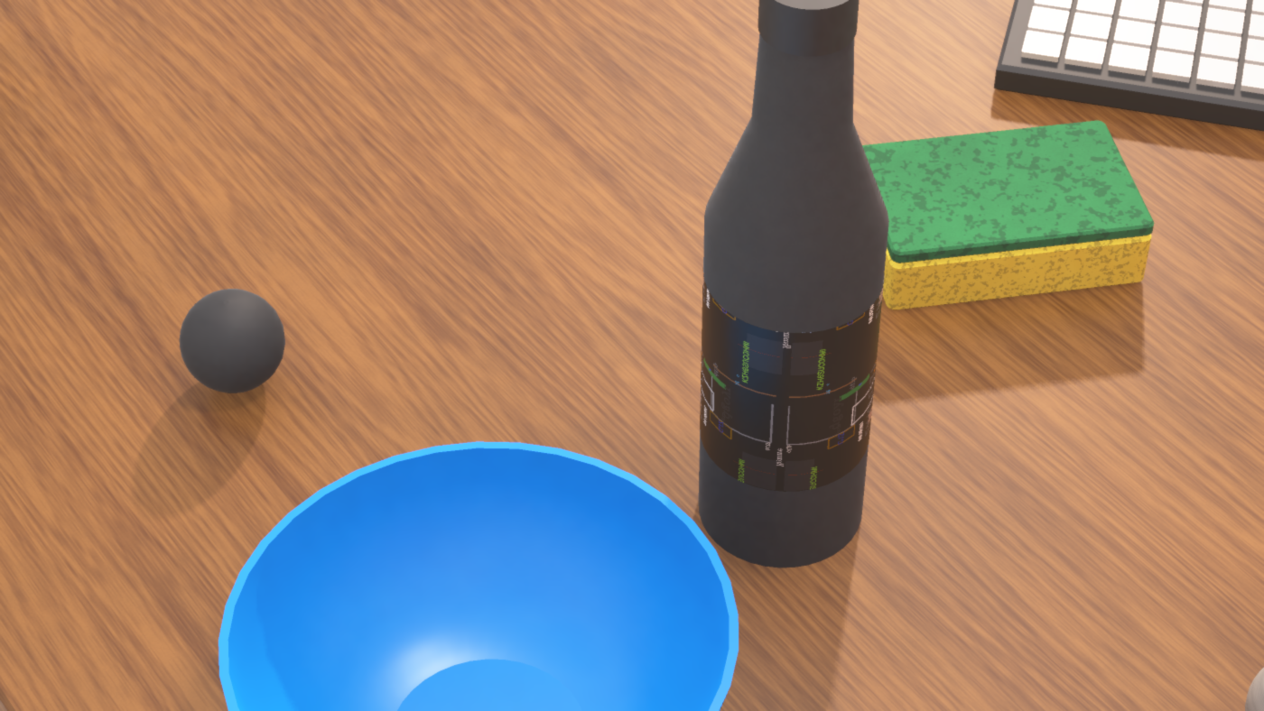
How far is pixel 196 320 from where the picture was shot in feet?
2.895

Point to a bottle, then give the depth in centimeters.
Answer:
(792, 302), 75.1 centimeters

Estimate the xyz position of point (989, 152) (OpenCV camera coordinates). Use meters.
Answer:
(0.146, -0.083, 0.958)

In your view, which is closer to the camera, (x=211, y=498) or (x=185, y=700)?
(x=185, y=700)

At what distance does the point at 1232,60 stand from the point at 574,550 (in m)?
0.410

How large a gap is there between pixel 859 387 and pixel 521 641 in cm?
14.5

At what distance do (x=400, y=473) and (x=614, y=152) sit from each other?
0.258 metres

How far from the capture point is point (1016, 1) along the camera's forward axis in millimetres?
1067

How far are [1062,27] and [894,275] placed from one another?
0.624 ft

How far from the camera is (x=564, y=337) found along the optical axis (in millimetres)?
926

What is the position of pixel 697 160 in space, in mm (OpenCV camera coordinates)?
(28, -84, 1006)

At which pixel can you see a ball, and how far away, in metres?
(232,340), 0.877 metres

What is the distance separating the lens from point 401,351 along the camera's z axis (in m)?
0.921

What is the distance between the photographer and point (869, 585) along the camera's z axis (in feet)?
2.734

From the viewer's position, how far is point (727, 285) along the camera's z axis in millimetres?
760

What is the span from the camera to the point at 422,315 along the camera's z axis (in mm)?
936

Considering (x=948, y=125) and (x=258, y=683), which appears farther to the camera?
(x=948, y=125)

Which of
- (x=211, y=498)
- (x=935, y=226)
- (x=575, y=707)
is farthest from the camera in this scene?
(x=935, y=226)

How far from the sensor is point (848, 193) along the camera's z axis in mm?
738
